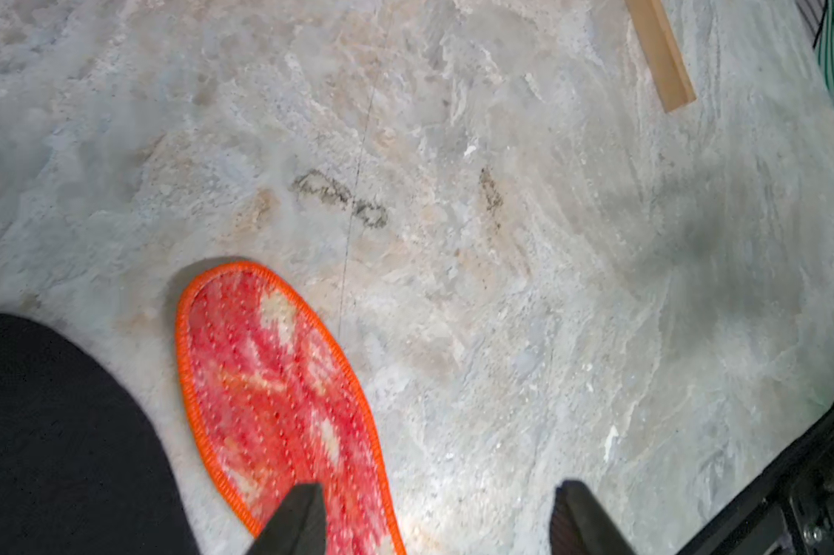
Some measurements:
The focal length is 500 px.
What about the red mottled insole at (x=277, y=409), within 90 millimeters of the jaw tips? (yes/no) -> No
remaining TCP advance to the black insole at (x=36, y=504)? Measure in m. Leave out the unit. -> 0.062
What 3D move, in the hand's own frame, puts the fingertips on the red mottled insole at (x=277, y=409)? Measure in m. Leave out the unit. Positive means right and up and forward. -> (-0.074, -0.092, 0.111)
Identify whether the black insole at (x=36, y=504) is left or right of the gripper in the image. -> left
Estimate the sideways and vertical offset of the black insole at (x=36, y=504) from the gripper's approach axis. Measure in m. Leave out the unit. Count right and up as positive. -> (-0.152, -0.088)
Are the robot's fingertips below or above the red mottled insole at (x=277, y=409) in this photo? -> Below
